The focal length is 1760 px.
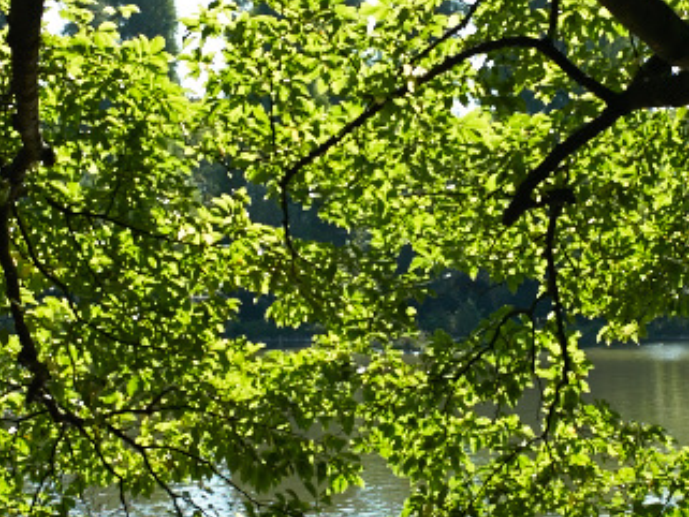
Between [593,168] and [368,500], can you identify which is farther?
[368,500]

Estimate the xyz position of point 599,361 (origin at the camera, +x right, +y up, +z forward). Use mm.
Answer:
(8056, -3249, 55363)

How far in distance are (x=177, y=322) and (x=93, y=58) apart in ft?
5.81

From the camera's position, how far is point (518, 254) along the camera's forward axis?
10875 mm

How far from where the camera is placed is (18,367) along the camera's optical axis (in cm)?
1059

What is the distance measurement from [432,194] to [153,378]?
2.26 meters

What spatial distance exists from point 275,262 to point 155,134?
1.06 metres

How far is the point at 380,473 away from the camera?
99.4 feet

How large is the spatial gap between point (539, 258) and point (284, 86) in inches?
75.5

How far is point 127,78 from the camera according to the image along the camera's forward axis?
10.7 metres

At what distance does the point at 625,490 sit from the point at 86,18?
446 cm

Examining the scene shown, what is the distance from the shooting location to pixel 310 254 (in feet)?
35.6

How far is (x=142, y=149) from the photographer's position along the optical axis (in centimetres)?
1043

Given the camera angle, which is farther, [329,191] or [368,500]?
[368,500]

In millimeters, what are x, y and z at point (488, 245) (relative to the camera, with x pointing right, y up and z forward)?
(889, 80, 10864)

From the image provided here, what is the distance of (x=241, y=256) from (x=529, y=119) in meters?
2.01

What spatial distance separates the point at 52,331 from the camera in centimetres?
1031

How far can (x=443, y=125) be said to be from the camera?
10929mm

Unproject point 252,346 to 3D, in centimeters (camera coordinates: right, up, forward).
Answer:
(-59, -56, 1120)

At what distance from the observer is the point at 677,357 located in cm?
5605
